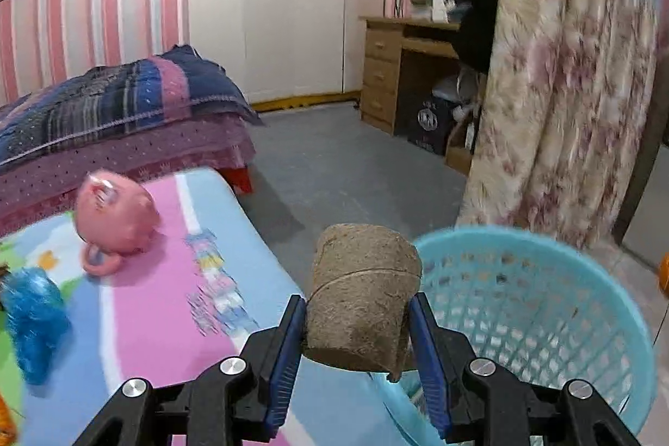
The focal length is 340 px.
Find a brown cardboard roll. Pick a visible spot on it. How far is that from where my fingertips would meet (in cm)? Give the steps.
Where the fingertips would meet: at (355, 309), depth ≈ 13.1 cm
Brown cardboard roll: at (359, 305), depth ≈ 10.9 cm
Ahead = object depth − fingertip depth = 10.9 − 13.1 = -2.2 cm
Right of the fingertips ≈ 0.2 cm
Down from the fingertips ≈ -0.7 cm
Distance = √(ahead² + right² + down²) = √((-2.2)² + 0.2² + (-0.7)²) = 2.3 cm
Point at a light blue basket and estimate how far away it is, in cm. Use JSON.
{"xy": [596, 305], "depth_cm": 26.4}
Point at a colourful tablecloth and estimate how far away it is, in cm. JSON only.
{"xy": [150, 338], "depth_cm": 20.9}
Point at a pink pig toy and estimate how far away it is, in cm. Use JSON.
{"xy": [115, 213], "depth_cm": 25.1}
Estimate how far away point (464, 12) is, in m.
1.26
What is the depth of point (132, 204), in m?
0.27
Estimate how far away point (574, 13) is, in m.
0.51
